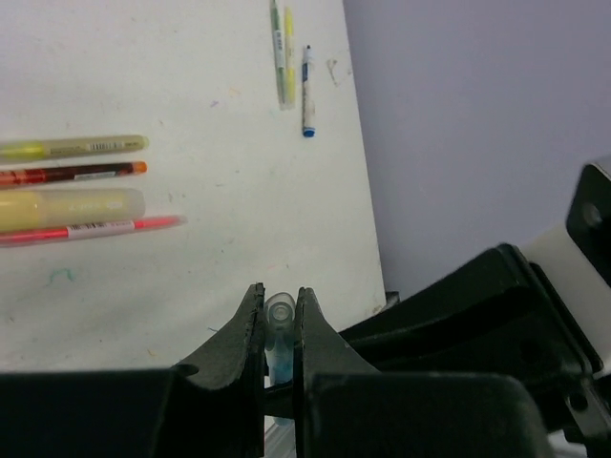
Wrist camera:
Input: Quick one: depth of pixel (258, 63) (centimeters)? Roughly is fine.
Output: Its depth is about 44 centimeters.
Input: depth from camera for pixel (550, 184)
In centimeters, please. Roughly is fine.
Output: It's roughly 61 centimeters from the lens.
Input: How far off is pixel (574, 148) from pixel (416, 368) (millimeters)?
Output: Roughly 605 millimeters in a straight line.
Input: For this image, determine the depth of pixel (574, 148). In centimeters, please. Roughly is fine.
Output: Looks like 59 centimeters.
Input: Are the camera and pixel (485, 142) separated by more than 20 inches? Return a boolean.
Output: True
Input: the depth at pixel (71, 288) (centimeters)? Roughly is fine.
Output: Maybe 25 centimeters.
